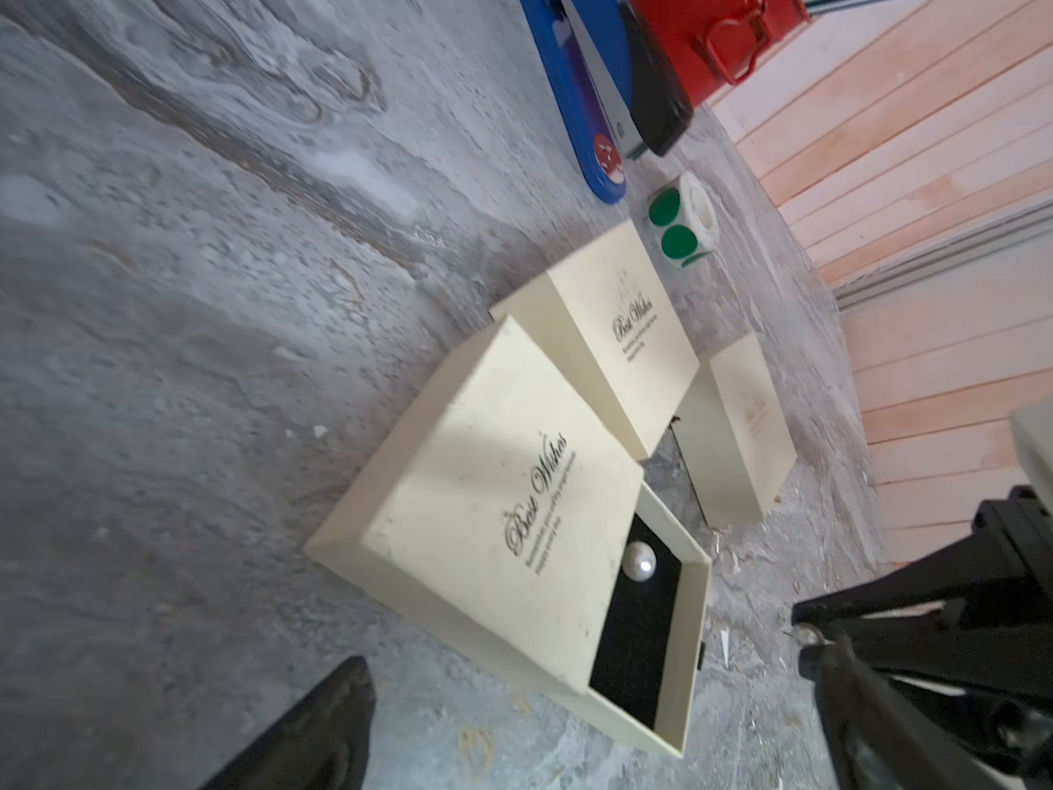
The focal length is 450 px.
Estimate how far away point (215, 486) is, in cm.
10.7
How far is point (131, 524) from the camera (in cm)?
9.6
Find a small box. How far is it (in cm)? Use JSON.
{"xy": [595, 309], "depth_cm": 17.7}
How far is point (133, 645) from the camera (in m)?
0.09
